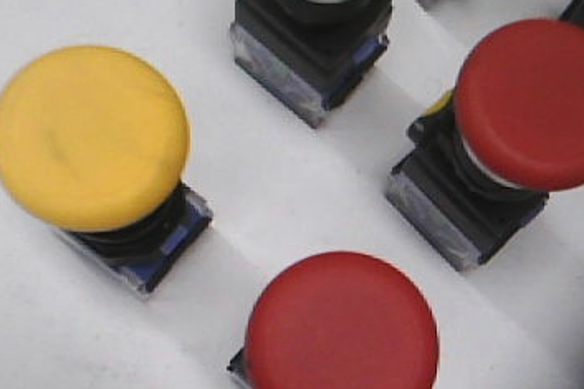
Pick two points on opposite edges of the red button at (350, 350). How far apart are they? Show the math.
True size ≈ 3.7 cm
Edge pixels: (245, 350), (437, 350)
Size in the image = 437 - 245 = 192 px
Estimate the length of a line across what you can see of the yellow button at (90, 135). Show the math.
True size ≈ 3.7 cm
Edge pixels: (90, 47), (90, 230)
Size in the image = 230 - 47 = 183 px
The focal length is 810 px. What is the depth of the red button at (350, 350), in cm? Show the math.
Depth = focal length × true size / size in the image = 810 × 3.7 / 192 = 15.6 cm
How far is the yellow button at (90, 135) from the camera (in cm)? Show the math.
Depth = focal length × true size / size in the image = 810 × 3.7 / 183 = 16.4 cm
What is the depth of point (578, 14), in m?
0.225
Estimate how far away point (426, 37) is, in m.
0.253
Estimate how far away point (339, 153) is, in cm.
24.3
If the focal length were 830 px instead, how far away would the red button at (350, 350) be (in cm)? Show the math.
Depth = focal length × true size / size in the image = 830 × 3.7 / 192 = 16.0 cm
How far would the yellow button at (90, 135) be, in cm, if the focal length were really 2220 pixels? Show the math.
Depth = focal length × true size / size in the image = 2220 × 3.7 / 183 = 44.9 cm
